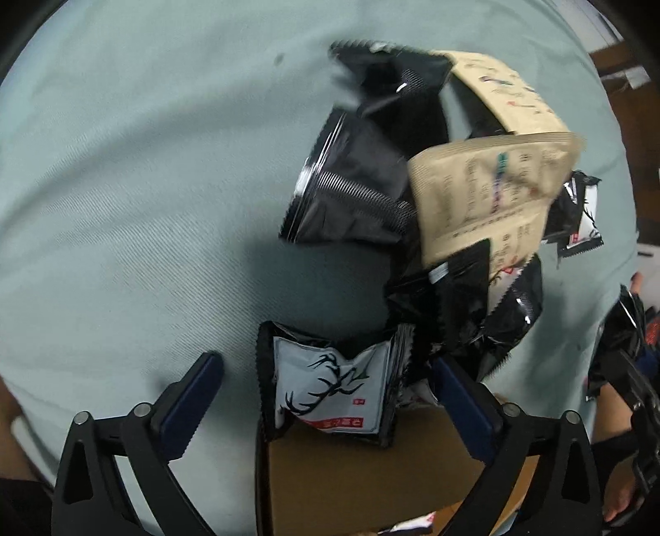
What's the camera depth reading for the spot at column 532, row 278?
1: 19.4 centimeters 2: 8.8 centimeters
2
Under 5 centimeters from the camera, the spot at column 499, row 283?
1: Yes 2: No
2
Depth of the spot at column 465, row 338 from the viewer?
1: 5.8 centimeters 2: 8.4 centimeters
2
